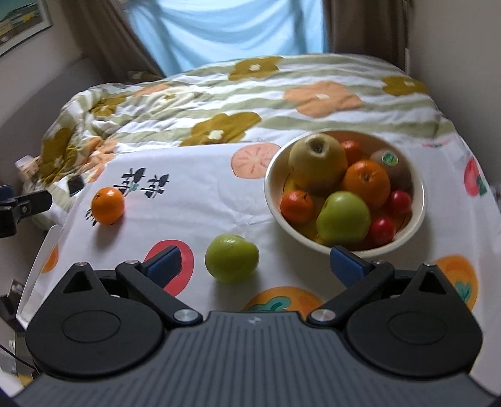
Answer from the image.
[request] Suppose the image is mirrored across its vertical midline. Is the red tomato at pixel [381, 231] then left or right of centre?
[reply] left
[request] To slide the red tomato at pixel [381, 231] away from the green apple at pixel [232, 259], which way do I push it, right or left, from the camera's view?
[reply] right
